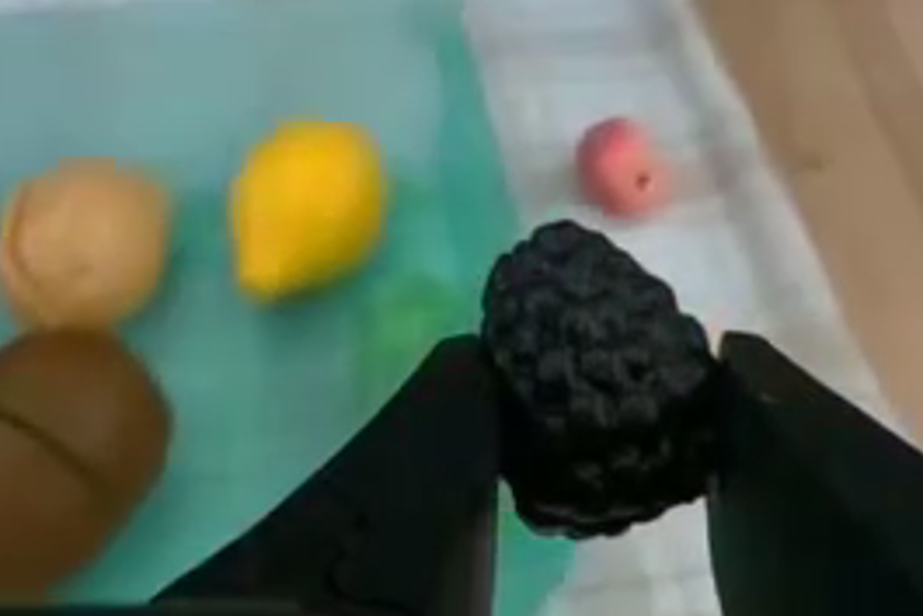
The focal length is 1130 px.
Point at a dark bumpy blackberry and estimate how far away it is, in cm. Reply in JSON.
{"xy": [597, 346], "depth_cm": 10.2}
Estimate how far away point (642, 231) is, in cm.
35.6
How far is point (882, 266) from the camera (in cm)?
35.6
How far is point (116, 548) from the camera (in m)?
0.270
